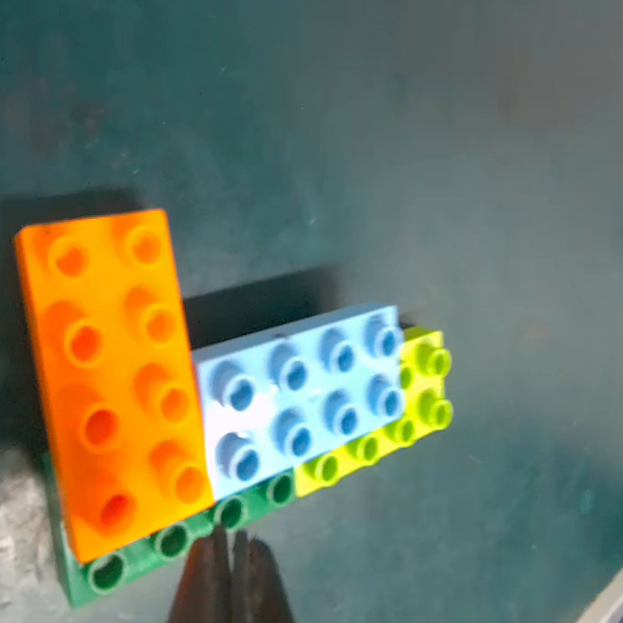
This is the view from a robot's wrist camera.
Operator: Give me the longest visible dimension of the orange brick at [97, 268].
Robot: 5.9 centimetres.
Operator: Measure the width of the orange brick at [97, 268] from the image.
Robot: 2.9 centimetres.
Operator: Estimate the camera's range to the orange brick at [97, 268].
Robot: 10.5 centimetres.
